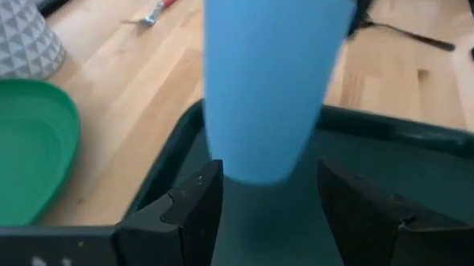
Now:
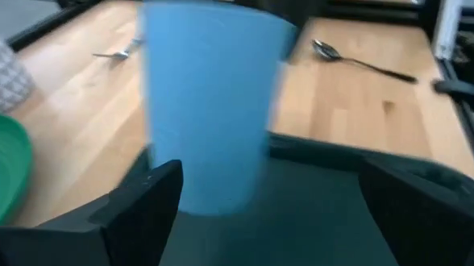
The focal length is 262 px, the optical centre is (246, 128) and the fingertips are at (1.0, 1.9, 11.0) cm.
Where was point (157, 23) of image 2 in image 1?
[218, 0]
